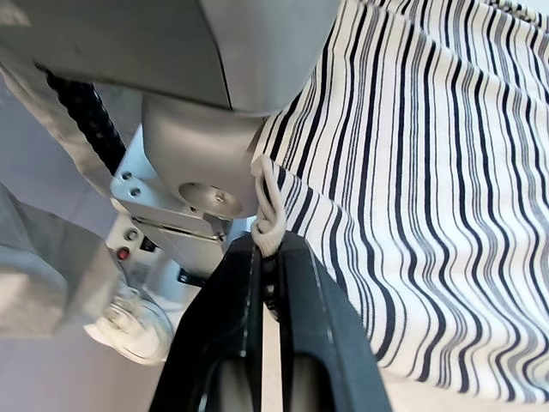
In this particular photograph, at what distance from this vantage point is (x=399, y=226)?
0.476ft

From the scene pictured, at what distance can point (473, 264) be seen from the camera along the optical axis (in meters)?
0.144

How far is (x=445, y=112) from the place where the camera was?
177 mm

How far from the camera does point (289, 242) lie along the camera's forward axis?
81 millimetres

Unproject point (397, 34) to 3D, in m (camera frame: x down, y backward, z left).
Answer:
(-0.136, -0.189, -0.091)

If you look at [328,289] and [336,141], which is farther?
[336,141]

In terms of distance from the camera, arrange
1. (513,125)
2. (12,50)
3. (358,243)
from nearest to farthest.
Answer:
(12,50), (358,243), (513,125)

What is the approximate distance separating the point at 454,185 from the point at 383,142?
51mm

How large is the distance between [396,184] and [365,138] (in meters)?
0.033

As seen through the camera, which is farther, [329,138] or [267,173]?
[329,138]

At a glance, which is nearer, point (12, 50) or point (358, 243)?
point (12, 50)

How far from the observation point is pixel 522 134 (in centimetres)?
17.8

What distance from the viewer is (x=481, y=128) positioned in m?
0.178

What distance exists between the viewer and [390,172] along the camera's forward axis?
15.5 cm

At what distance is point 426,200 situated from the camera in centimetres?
15.4

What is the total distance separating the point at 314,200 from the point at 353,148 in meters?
0.048

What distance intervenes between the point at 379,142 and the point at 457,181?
0.182 ft

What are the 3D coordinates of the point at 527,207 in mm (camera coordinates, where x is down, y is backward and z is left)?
(-9, -156, -154)

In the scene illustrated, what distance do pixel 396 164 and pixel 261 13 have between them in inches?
5.04

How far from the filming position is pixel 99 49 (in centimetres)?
7.0

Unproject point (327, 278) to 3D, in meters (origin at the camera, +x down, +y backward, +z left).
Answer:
(0.015, -0.068, -0.014)

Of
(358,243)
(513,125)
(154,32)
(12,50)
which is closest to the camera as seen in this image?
(154,32)

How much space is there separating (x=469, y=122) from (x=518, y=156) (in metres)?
0.038
